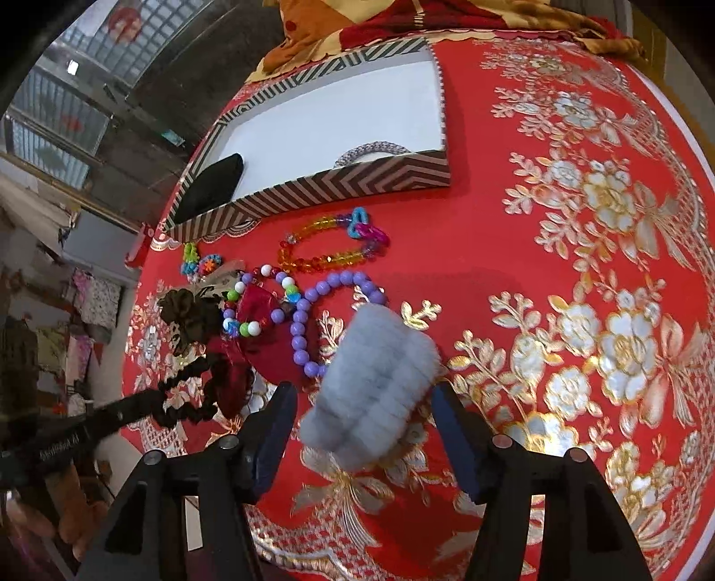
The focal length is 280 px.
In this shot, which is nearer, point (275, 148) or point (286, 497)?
point (286, 497)

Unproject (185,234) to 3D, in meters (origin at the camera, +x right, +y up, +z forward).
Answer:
(-0.207, 0.098, 0.268)

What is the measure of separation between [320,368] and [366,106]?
10.05 inches

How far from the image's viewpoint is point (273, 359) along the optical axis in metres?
0.172

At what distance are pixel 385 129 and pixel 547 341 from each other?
0.688 ft

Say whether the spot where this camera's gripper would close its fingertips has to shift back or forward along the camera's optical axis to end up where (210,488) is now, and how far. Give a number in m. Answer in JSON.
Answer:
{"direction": "back", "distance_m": 0.075}

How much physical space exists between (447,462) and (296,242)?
18.7 centimetres

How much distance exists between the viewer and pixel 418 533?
0.124 m

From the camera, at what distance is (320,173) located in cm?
16.6

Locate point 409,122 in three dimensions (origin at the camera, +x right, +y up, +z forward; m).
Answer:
(0.042, 0.169, 0.194)

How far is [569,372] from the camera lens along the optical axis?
115mm

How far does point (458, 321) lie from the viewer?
14.8cm

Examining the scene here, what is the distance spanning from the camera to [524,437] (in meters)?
0.118

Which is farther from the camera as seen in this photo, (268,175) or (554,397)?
(268,175)

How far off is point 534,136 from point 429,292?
161 millimetres

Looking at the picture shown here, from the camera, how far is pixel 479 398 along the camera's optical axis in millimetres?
134

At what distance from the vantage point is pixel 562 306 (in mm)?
125

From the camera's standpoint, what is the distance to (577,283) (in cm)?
12.2

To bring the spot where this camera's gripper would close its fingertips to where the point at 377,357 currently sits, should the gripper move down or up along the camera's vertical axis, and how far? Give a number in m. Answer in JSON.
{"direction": "up", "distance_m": 0.019}

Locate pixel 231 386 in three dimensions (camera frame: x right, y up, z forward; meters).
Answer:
(-0.096, -0.052, 0.185)

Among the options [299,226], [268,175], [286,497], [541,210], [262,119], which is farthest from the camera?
[262,119]

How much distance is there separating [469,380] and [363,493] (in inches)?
3.66

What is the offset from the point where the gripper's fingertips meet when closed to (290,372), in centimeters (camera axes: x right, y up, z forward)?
(-4.5, 0.1, 3.9)

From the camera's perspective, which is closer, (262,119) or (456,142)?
(456,142)

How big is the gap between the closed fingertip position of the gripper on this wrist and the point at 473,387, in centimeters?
6.0

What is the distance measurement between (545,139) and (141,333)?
51.3cm

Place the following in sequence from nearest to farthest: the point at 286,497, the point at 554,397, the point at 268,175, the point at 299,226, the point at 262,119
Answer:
the point at 554,397 < the point at 286,497 < the point at 299,226 < the point at 268,175 < the point at 262,119
